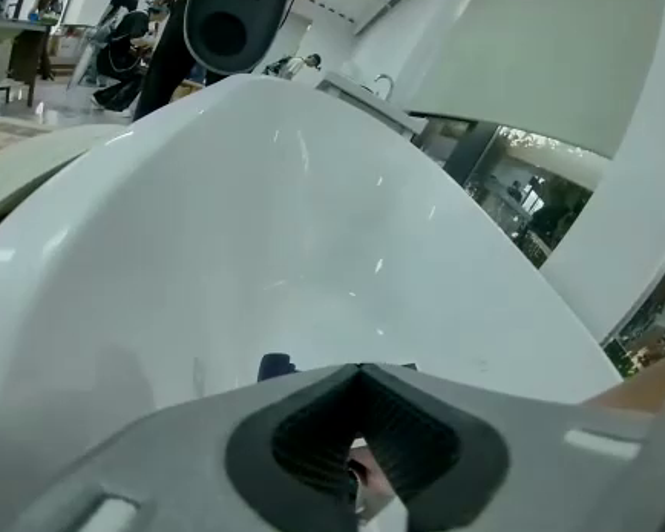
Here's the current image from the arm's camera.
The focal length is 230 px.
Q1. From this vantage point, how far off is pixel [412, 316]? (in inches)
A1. 23.8

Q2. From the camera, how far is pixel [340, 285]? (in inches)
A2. 28.0

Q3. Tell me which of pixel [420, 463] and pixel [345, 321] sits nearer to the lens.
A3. pixel [420, 463]

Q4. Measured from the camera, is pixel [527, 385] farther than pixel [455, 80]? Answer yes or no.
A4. no

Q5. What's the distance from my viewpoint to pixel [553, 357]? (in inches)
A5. 11.7

